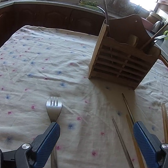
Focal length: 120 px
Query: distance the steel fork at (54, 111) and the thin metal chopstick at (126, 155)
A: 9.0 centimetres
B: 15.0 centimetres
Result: B
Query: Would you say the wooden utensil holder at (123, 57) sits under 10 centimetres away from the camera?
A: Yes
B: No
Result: B
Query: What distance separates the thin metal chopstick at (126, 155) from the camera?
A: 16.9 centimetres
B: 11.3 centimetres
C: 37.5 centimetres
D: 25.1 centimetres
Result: A
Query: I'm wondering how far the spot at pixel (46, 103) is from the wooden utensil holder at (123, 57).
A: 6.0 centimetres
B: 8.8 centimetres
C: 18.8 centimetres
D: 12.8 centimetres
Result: C
